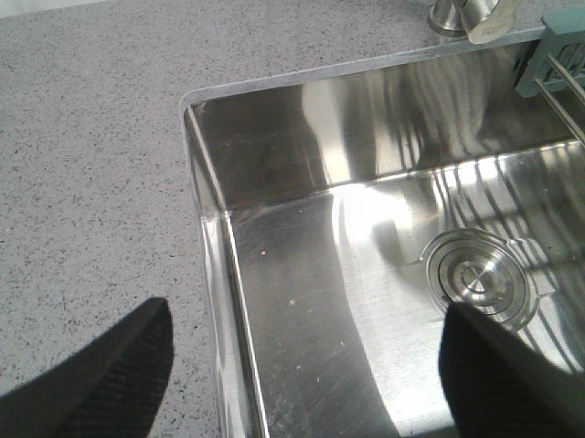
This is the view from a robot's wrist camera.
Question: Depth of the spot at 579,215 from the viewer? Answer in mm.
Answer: 577 millimetres

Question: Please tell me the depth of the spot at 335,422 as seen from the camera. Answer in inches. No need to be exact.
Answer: 18 inches

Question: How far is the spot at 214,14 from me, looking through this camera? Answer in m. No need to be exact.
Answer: 0.49 metres

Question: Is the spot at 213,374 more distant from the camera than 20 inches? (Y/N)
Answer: N

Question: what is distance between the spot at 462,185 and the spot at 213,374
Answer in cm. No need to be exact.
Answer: 44 centimetres

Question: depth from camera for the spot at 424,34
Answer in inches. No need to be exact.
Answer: 18 inches

